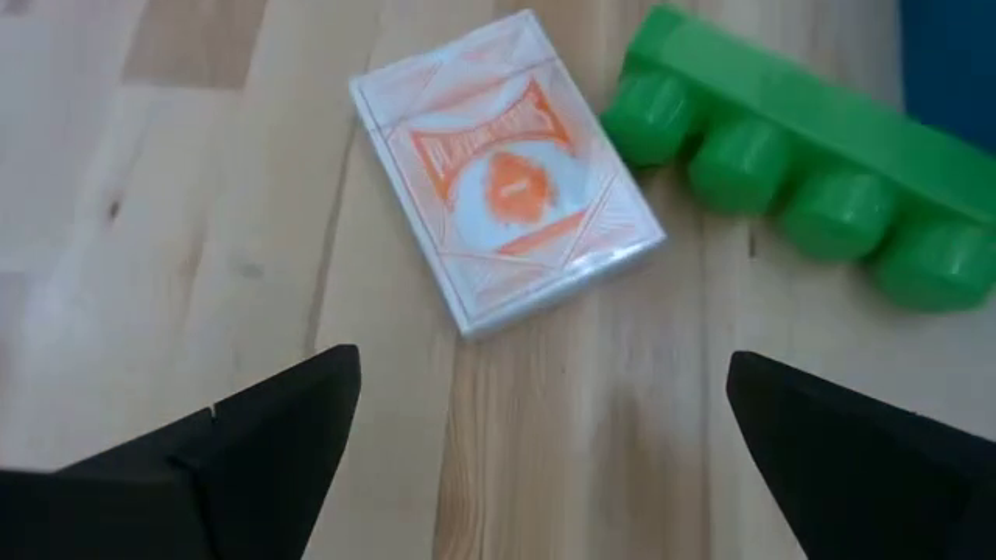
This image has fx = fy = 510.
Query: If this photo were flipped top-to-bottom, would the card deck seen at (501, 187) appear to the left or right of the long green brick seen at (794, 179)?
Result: left
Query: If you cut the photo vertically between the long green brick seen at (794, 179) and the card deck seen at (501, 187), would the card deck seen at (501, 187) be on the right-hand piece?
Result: no
